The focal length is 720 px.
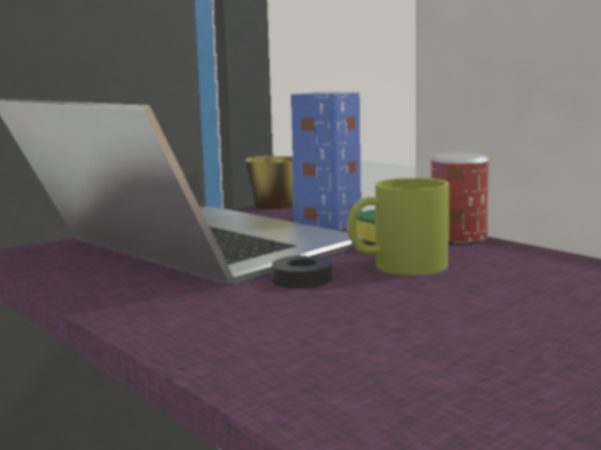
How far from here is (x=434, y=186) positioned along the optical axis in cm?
82.4

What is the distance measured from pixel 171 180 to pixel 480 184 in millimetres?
395

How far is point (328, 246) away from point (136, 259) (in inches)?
9.18

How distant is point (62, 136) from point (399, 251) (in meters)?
0.40

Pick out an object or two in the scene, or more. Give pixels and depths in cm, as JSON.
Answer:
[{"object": "mug", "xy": [406, 226], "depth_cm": 77.1}, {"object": "laptop", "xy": [147, 194], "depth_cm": 76.4}, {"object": "can", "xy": [464, 195], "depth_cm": 88.4}, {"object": "box", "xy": [326, 157], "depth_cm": 98.3}]

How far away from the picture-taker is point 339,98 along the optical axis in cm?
96.6

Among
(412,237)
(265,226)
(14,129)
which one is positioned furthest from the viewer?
(265,226)

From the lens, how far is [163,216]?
0.77 metres

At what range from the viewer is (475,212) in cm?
89.1

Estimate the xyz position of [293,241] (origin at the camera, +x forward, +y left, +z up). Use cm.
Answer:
(90.1, 0.8, -2.0)

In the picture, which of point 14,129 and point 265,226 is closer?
point 14,129

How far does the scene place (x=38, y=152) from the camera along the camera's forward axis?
897 millimetres

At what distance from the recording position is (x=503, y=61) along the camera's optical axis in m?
1.25

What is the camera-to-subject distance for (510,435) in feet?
1.45

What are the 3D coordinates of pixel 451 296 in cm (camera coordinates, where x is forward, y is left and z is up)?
(70.7, -15.0, -7.1)

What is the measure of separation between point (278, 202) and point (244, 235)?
22.9 centimetres

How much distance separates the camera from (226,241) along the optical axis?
2.982 ft

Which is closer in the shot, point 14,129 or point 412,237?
point 412,237
